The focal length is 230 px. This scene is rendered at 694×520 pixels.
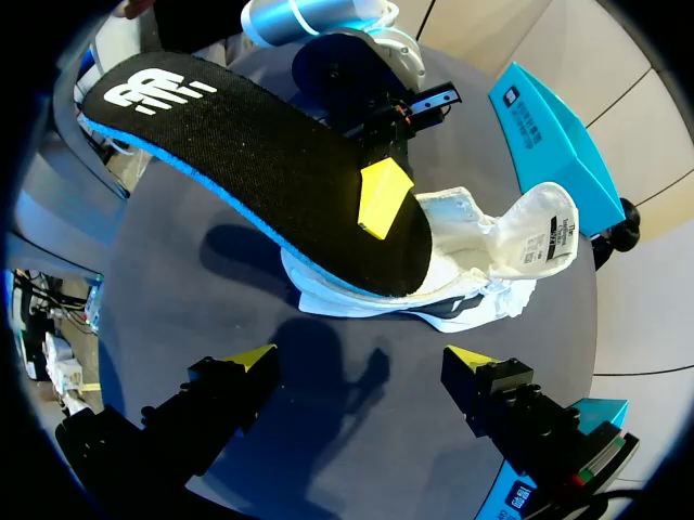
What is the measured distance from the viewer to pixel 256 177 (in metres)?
0.07

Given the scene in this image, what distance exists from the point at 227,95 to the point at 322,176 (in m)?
0.06

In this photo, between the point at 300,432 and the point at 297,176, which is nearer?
the point at 297,176

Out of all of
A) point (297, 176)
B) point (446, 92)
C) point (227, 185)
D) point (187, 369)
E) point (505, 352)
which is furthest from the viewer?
point (505, 352)

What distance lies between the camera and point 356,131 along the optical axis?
0.486 feet

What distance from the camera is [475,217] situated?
6.28 inches

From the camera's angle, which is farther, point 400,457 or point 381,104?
point 400,457

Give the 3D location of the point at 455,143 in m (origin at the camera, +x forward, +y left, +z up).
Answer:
(0.323, -0.160, 0.209)

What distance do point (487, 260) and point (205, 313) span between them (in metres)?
0.29

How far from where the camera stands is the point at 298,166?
86 mm

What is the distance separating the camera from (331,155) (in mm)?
102

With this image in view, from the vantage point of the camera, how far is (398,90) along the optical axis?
127 millimetres

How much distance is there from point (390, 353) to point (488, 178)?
1.027ft

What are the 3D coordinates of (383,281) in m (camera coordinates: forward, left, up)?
(0.118, -0.011, -0.008)

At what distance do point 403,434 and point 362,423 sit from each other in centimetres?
5.3

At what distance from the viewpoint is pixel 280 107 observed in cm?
8.0

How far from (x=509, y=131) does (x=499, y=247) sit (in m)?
0.39

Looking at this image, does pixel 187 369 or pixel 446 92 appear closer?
pixel 446 92

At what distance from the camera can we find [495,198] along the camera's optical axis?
0.31 m

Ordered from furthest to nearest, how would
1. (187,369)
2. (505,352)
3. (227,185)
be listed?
(505,352), (187,369), (227,185)

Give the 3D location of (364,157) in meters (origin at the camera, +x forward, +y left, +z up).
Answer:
(0.123, -0.002, 0.064)

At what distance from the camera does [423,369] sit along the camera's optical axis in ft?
0.74

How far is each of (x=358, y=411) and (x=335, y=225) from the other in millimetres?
200
